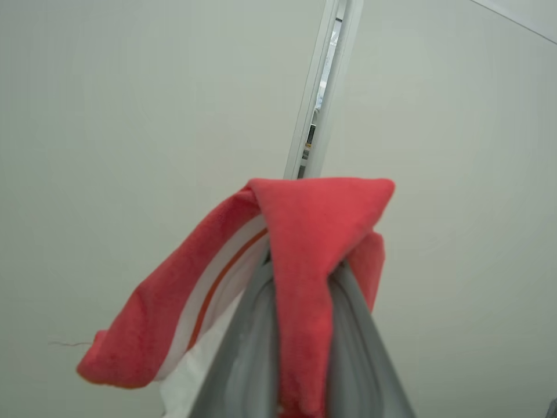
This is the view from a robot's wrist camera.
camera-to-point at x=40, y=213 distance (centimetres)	55.6
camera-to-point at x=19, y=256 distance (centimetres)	56.1
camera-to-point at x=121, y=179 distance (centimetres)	57.1
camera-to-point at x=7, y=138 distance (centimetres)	52.8
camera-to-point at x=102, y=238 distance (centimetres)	58.2
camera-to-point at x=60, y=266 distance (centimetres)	57.6
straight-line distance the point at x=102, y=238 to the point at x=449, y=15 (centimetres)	88.6
